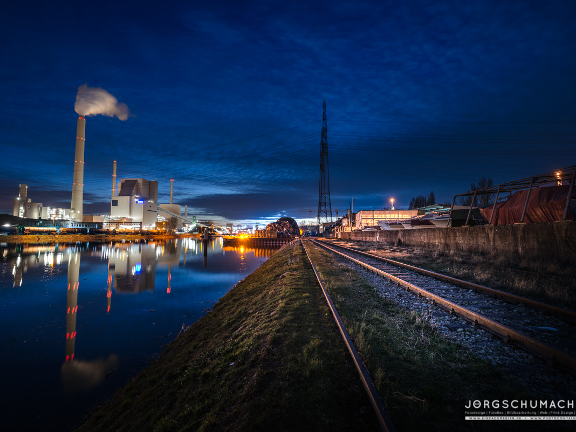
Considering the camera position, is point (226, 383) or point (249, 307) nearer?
point (226, 383)

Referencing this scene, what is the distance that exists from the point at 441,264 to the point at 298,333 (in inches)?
440

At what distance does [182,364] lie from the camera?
631 cm

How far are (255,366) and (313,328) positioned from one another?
1.47 meters

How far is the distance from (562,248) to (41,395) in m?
17.4

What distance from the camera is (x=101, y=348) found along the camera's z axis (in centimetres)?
922

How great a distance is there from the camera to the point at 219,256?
4475cm

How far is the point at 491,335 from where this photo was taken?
475 centimetres

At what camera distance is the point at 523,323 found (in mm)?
5217

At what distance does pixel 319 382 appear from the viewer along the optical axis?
11.2ft

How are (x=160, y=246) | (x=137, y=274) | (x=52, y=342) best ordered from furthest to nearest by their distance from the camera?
(x=160, y=246) > (x=137, y=274) > (x=52, y=342)

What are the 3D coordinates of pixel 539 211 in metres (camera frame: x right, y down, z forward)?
(11.50, -0.20, 12.50)

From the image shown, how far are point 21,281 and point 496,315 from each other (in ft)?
95.1

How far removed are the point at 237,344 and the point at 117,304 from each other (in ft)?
40.0

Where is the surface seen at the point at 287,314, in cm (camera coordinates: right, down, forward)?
(-2, 244, 648)

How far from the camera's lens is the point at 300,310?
666 cm

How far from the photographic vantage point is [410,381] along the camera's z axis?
335 cm

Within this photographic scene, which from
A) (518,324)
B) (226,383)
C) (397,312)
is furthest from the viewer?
(397,312)

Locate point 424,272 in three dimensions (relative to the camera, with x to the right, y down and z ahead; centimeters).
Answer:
(561, 237, 1109)

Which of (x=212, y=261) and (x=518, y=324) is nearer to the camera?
(x=518, y=324)

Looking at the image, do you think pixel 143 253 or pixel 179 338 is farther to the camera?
pixel 143 253

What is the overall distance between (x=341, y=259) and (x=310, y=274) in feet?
21.3

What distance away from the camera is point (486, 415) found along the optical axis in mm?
2801
